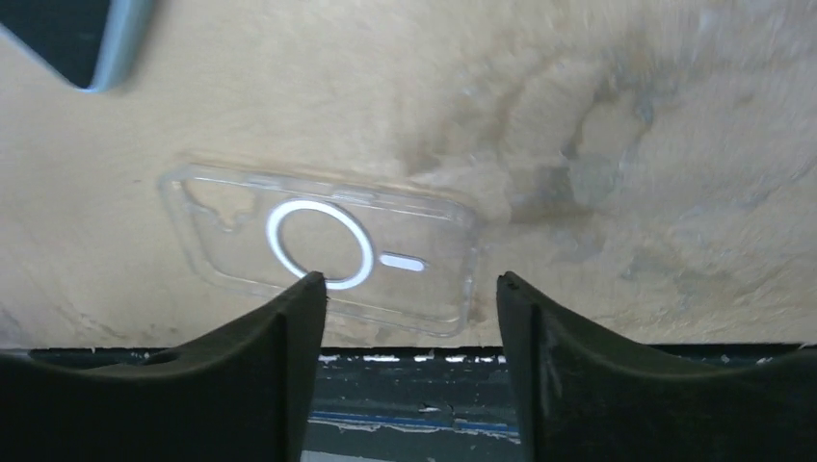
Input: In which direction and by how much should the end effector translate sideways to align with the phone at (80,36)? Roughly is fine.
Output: 13 centimeters to the left to line up with the phone at (80,36).
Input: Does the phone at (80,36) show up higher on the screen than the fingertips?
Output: Yes.
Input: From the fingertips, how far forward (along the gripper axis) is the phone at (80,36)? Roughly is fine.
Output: 8 centimeters.
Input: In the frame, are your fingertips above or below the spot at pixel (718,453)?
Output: In the frame, the fingertips are above the spot at pixel (718,453).
